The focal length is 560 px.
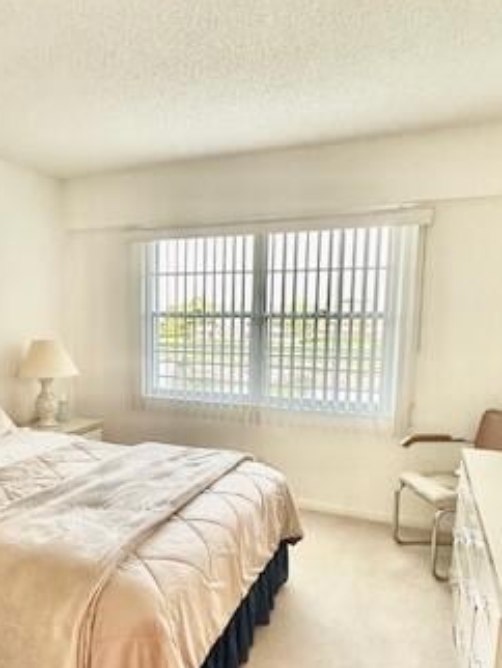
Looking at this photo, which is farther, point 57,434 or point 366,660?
point 57,434

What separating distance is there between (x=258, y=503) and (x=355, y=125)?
7.59 ft

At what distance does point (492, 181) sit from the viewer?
11.9ft

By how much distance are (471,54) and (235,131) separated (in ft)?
4.46

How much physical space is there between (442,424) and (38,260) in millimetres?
3170

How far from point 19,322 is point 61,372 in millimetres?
606

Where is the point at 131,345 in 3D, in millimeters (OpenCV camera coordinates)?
(-1012, 109, 4479)

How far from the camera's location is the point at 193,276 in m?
4.30

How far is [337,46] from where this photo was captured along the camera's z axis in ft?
8.19

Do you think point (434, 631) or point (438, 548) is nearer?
point (434, 631)

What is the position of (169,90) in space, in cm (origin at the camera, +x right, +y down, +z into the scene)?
(-44, -120, 284)

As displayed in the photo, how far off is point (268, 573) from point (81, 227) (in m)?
3.14

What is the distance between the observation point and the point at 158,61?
250cm

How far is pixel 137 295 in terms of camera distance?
14.5 feet

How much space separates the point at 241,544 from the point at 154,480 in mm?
527

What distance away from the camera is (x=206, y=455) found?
2952 mm

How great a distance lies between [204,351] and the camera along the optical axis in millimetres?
4295

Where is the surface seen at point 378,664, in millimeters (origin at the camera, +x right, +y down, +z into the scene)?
(517, 1407, 2372)

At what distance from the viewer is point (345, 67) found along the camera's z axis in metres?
2.71

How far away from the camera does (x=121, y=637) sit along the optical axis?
150cm

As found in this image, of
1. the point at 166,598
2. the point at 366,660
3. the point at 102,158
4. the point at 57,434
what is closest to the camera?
the point at 166,598

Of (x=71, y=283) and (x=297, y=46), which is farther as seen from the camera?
(x=71, y=283)

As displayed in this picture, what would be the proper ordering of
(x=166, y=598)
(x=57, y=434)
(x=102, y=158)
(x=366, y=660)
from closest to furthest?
(x=166, y=598)
(x=366, y=660)
(x=57, y=434)
(x=102, y=158)
